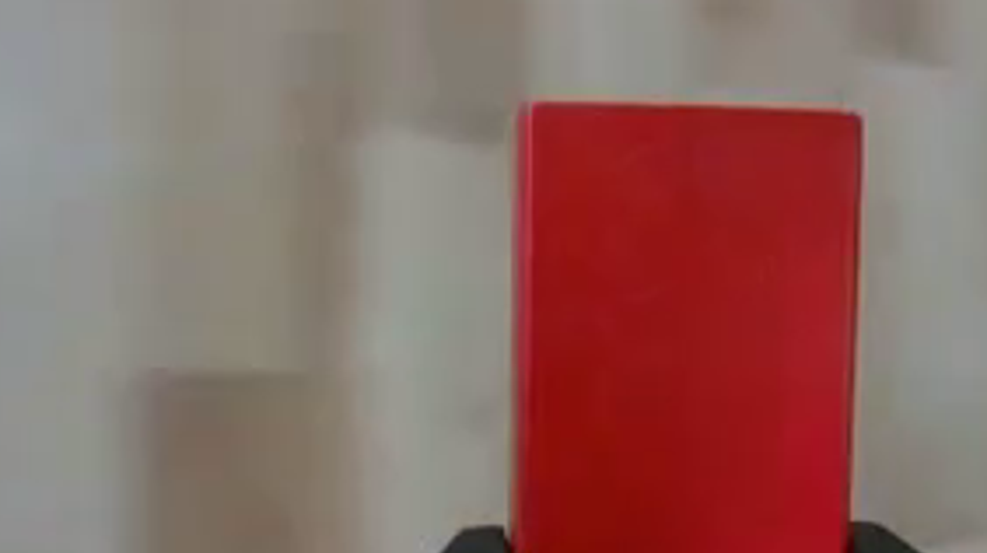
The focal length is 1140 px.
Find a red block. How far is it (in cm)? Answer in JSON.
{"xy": [687, 201], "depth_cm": 9.5}
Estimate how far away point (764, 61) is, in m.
0.281
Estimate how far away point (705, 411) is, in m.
0.095
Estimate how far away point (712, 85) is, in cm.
27.0
